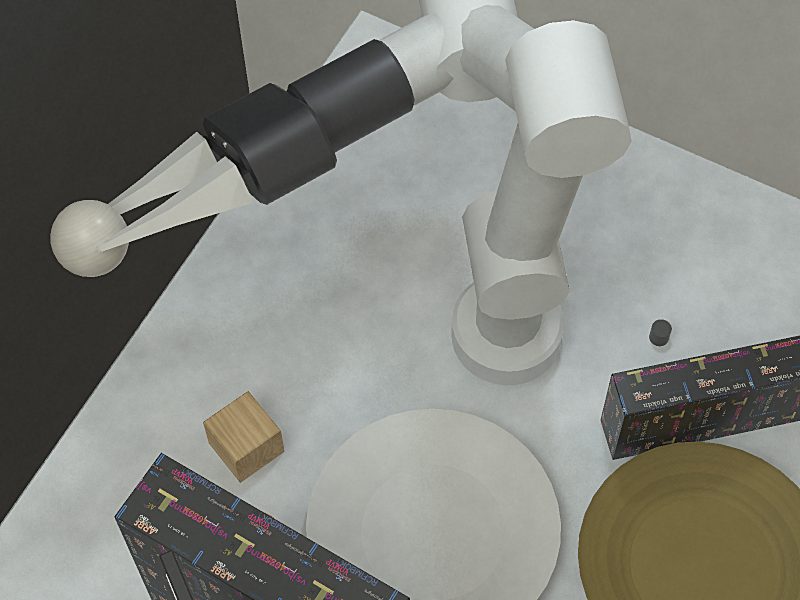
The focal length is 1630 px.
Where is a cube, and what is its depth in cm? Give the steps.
Position in the image: (244, 436)
Edges: (224, 408), (264, 465)
Size in the image = √((264 - 224)² + (465 - 408)²) = 70 px
Real size ≈ 6.0 cm
Distance = focal length × real size / size in the image = 1630 × 6.0 / 70 = 139.7 cm
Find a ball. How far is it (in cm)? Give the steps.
Position in the image: (86, 236)
Edges: (90, 200), (90, 276)
Size in the image = 276 - 200 = 76 px
Real size ≈ 5.5 cm
Distance = focal length × real size / size in the image = 1630 × 5.5 / 76 = 118.0 cm
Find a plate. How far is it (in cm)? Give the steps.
Position in the image: (439, 508)
Edges: (308, 504), (557, 504)
Size in the image = 557 - 308 = 249 px
Real size ≈ 20.5 cm
Distance = focal length × real size / size in the image = 1630 × 20.5 / 249 = 134.2 cm
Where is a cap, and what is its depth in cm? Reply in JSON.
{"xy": [660, 332], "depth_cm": 141.7}
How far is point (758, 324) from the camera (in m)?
1.440
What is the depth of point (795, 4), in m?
2.509
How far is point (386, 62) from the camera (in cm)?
121.7
